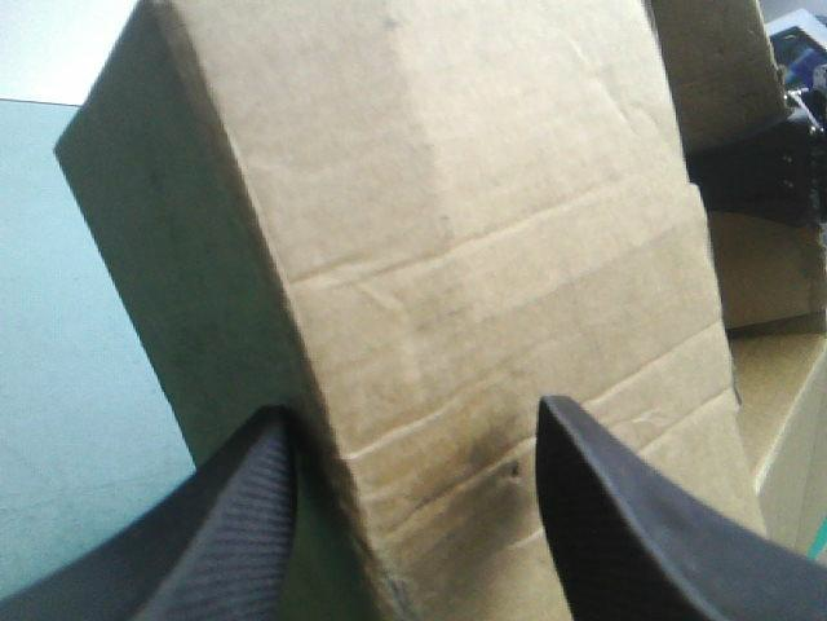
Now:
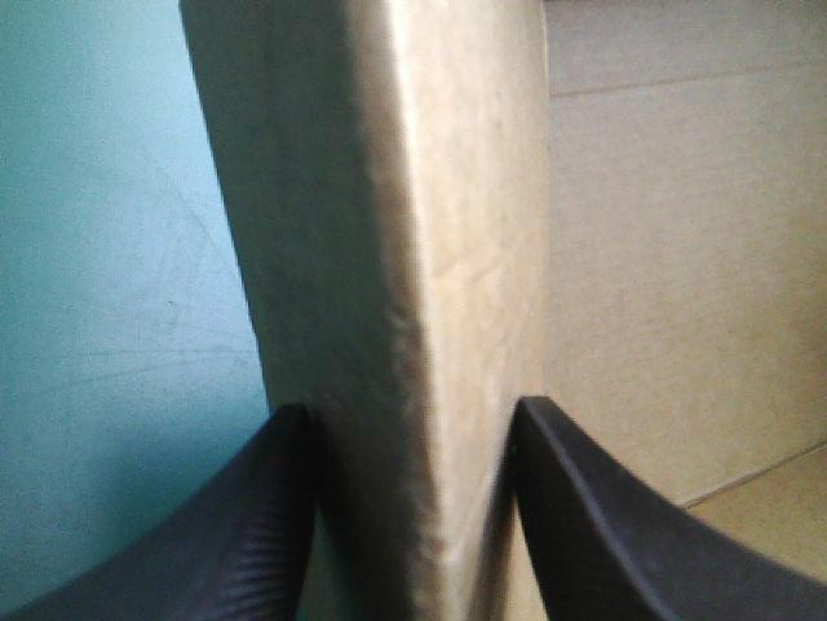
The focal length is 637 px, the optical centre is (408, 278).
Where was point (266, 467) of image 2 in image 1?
on the gripper
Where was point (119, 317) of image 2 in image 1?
out of view
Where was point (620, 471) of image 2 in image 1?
on the gripper
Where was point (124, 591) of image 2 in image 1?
on the gripper
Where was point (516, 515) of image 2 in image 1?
on the gripper
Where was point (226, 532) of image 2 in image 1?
on the gripper
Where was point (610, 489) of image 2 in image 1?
on the gripper
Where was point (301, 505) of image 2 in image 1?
on the gripper
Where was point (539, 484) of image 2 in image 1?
on the gripper
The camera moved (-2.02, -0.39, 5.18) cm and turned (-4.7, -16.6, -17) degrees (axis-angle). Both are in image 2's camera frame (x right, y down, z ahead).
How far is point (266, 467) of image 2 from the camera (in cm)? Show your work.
In image 1: it moves with the camera, so can't triangulate
Depth ≈ 9.2 cm
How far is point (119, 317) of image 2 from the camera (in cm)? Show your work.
In image 1: out of view, so can't triangulate
Depth ≈ 30.2 cm
